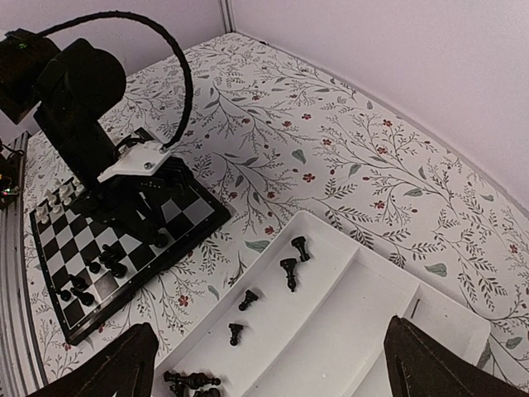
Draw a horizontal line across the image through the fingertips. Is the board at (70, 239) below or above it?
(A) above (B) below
A
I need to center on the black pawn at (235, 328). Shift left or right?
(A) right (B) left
B
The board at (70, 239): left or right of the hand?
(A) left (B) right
A
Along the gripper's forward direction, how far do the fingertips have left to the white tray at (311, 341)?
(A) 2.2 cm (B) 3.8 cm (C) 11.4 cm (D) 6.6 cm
C
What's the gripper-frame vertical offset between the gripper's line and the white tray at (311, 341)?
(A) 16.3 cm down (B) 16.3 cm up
A
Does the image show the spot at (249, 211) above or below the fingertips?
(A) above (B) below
A
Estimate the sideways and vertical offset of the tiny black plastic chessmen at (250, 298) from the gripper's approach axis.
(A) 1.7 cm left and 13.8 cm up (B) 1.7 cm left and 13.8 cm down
B
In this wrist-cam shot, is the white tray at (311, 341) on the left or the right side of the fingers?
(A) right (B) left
A
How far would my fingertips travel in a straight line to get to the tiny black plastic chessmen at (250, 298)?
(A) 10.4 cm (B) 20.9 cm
B
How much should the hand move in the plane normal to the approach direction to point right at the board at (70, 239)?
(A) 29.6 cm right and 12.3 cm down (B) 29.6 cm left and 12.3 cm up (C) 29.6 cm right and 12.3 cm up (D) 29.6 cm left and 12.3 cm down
D
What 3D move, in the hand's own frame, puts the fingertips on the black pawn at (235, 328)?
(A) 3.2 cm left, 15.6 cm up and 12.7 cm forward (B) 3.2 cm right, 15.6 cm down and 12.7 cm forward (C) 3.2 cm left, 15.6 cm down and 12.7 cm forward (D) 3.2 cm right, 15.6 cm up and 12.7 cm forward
C
